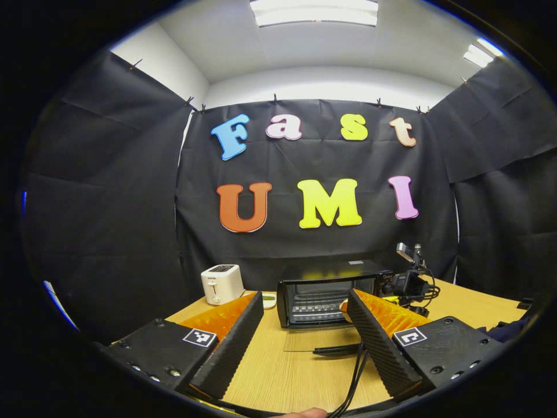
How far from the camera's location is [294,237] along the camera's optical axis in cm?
88.2

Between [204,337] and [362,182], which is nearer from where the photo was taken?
[204,337]

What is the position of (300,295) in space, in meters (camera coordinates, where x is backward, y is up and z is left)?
(-0.588, -0.346, -0.067)

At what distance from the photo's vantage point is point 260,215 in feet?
3.04

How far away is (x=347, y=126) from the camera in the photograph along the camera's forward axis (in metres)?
1.00

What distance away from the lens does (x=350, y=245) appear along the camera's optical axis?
0.83 metres

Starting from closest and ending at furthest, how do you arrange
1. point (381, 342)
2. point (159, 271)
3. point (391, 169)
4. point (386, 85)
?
point (381, 342) < point (159, 271) < point (391, 169) < point (386, 85)

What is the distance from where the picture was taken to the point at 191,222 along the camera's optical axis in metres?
0.92

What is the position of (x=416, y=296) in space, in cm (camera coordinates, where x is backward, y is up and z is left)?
(-27.7, -22.1, -29.3)

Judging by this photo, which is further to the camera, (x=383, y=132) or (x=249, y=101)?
(x=249, y=101)

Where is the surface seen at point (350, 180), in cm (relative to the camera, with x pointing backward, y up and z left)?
(-91.4, 17.2, -37.7)

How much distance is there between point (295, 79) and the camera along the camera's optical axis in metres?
1.26

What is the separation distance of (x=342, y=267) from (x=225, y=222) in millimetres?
640

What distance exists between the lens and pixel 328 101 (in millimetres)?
1039

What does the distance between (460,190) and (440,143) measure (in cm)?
45.1

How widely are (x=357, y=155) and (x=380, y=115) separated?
495mm

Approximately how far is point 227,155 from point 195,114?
0.50 m

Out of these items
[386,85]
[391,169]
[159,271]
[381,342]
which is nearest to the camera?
[381,342]

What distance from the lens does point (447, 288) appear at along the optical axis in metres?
0.42

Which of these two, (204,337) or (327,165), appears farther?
(327,165)

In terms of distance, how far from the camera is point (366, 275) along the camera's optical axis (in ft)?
1.34

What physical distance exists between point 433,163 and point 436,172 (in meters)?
0.07

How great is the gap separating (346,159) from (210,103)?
4.144ft
